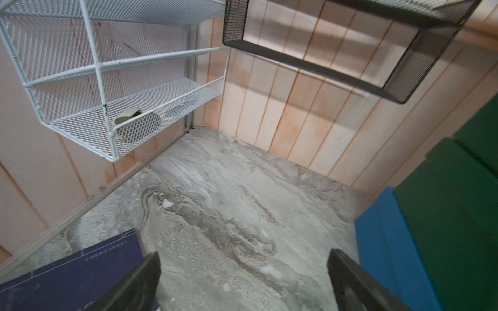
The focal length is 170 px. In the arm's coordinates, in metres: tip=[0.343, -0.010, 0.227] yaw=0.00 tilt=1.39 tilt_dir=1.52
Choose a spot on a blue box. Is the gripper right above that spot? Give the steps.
Blue box: pixel (391, 255)
Going straight down, the gripper lands: below the picture
Offset right in the picture ≈ 0.275 m
Offset up in the picture ≈ 0.088 m
Picture right, in the arm's axes = (cos(yaw), sin(yaw)) = (cos(0.00), sin(0.00)) = (1.000, 0.000)
Picture up, in the arm's axes = (-sin(yaw), cos(yaw)) = (0.000, 1.000)
Move = offset right × picture right + offset up × picture up = 0.275 × (1.000, 0.000) + 0.088 × (0.000, 1.000) = (0.275, 0.088) m
Goal = tip + move = (0.343, -0.010) + (0.275, 0.088) = (0.618, 0.078) m
Length of the move = √(0.275² + 0.088²) = 0.289 m
Lined up (within 0.02 m)? 0.289 ≥ 0.02, so no
